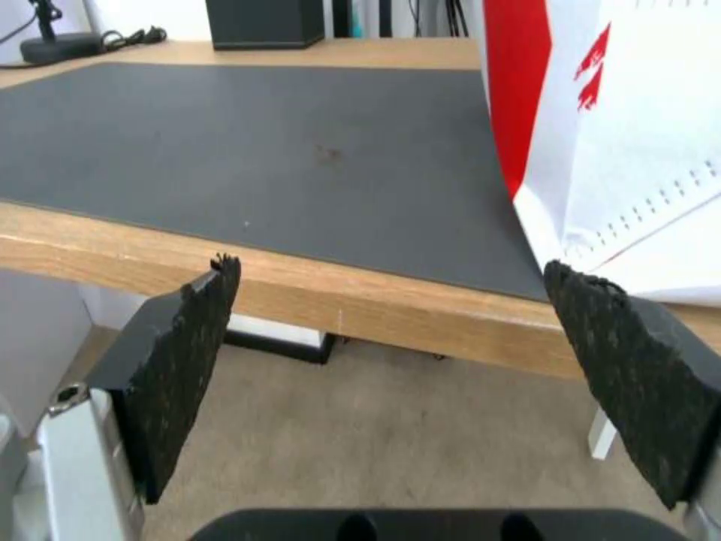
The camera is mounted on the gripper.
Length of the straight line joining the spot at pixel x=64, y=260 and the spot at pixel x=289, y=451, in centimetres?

91.8 cm

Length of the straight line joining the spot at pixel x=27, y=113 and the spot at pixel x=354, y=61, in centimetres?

45.6 cm

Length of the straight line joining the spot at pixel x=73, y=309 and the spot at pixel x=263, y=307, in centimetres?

152.9 cm

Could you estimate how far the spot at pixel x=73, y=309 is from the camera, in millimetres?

1356 mm

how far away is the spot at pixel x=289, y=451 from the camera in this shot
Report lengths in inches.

42.8 in

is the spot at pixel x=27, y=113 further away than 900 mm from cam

no

